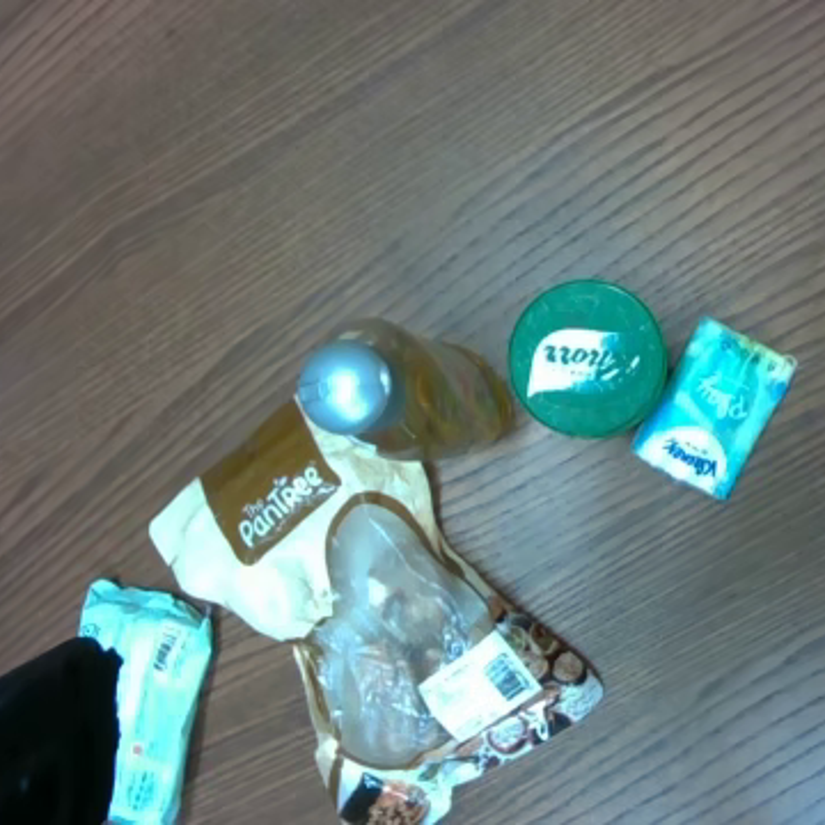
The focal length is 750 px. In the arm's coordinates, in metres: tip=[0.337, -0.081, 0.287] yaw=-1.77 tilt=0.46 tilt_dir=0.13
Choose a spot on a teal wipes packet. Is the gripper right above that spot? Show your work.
Teal wipes packet: at (702, 427)
Where the gripper would land: (601, 479)
Gap right in the picture ≈ 0.048 m
Gap up in the picture ≈ 0.028 m
Picture right, in the arm's axes = (cos(yaw), sin(yaw)) = (cos(-1.77), sin(-1.77)) = (-0.198, -0.980)
Picture up, in the arm's axes = (-sin(yaw), cos(yaw)) = (0.980, -0.198)
Move = gap right × picture right + gap up × picture up = 0.048 × (-0.198, -0.980) + 0.028 × (0.980, -0.198) = (0.018, -0.053) m
Goal = tip + move = (0.337, -0.081) + (0.018, -0.053) = (0.355, -0.134) m
Distance to move = √(0.018² + (-0.053)²) = 0.056 m
Lined up (within 0.02 m)? 0.056 ≥ 0.02, so no
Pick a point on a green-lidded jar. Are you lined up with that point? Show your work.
Green-lidded jar: at (590, 356)
Where the gripper would land: (601, 479)
Gap right in the picture ≈ -0.001 m
Gap up in the picture ≈ 0.058 m
Picture right, in the arm's axes = (cos(yaw), sin(yaw)) = (cos(-1.77), sin(-1.77)) = (-0.198, -0.980)
Picture up, in the arm's axes = (-sin(yaw), cos(yaw)) = (0.980, -0.198)
Move = gap right × picture right + gap up × picture up = -0.001 × (-0.198, -0.980) + 0.058 × (0.980, -0.198) = (0.057, -0.011) m
Goal = tip + move = (0.337, -0.081) + (0.057, -0.011) = (0.394, -0.092) m
Distance to move = √(0.057² + (-0.011)²) = 0.058 m
Lined up (within 0.02 m)? 0.058 ≥ 0.02, so no
